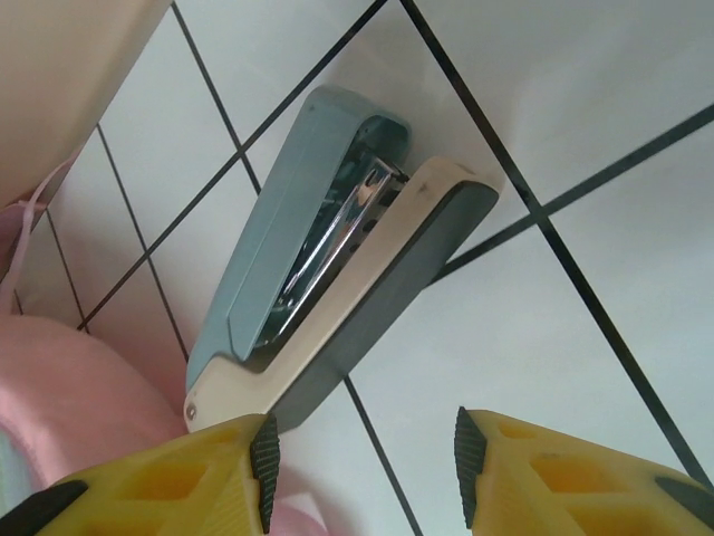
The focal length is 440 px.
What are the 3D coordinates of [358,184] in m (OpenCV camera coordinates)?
(0.001, -0.029, 0.147)

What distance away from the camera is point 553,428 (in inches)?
5.62

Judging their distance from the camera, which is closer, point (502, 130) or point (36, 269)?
point (502, 130)

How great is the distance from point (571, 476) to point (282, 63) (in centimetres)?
18.9

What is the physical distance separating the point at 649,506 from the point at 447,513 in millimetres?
127

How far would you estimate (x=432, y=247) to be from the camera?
0.447 feet

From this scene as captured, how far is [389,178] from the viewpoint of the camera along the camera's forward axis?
0.467ft

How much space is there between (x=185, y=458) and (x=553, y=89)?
5.49 inches

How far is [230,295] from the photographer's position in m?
0.173

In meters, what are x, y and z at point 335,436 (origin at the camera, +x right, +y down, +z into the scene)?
(-0.009, 0.072, 0.194)

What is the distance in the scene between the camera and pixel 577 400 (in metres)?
0.138

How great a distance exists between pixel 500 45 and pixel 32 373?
0.765ft

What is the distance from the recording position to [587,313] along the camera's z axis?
135 millimetres

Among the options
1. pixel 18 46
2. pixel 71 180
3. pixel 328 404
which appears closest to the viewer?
pixel 328 404

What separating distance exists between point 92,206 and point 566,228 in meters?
0.295

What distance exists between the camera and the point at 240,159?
21.4 centimetres

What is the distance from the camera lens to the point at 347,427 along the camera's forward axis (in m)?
0.190

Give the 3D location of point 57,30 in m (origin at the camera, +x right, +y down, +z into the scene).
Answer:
(-0.172, -0.139, 0.251)

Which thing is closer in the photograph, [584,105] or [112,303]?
[584,105]

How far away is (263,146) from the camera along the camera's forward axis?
0.671 ft

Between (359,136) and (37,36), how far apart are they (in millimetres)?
233

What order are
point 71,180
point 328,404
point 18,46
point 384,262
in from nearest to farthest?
point 384,262, point 328,404, point 18,46, point 71,180
